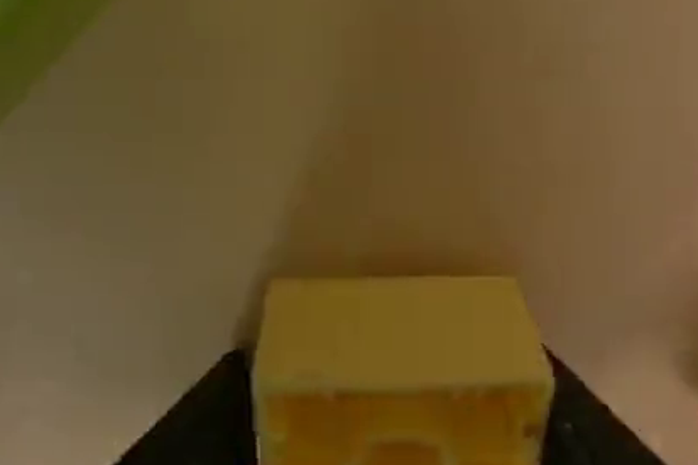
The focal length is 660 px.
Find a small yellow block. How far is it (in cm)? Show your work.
Position in the image: (404, 388)
Opposite edges: (256, 408), (548, 408)
Size in pixels = 548 - 256 = 292 px
Physical size ~ 3.1 cm
Distance from the camera = focal length * physical size / size in pixels = 660 * 3.1 / 292 = 7.0 cm
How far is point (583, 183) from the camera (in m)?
0.09
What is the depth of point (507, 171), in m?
0.09
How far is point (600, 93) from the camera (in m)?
0.08
